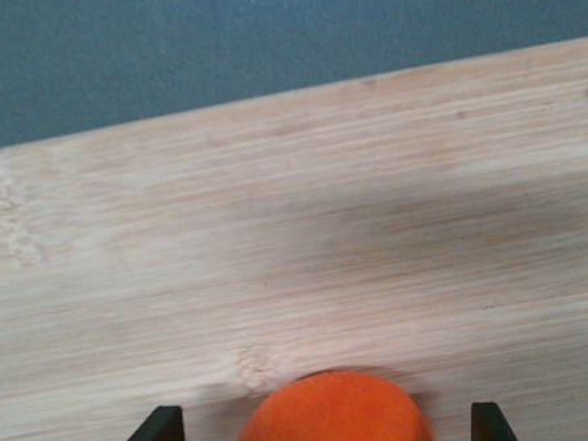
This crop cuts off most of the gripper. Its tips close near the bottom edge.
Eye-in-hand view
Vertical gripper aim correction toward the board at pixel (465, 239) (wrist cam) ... Up
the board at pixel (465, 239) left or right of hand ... Right
